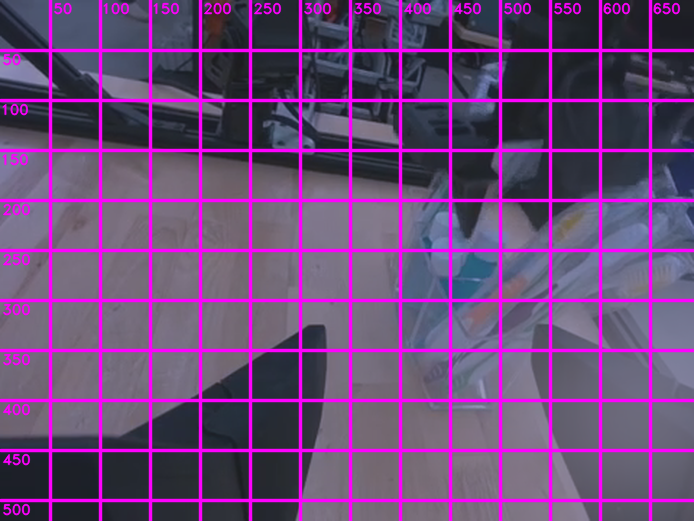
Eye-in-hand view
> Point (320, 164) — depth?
Approximately 56.7 centimetres
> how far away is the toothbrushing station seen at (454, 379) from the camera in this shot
Approximately 32.6 centimetres
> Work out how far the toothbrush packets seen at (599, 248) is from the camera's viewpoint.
Approximately 23.7 centimetres
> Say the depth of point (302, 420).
Approximately 8.6 centimetres
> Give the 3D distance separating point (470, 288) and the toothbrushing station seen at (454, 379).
Approximately 6.6 centimetres
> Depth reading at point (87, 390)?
Approximately 30.1 centimetres
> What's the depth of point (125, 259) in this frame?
Approximately 39.6 centimetres
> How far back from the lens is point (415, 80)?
Approximately 208.8 centimetres
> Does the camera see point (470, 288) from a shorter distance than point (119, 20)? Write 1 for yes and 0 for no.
1
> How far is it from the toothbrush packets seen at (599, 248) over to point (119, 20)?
Approximately 361.9 centimetres
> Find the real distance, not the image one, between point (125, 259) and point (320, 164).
Approximately 25.5 centimetres
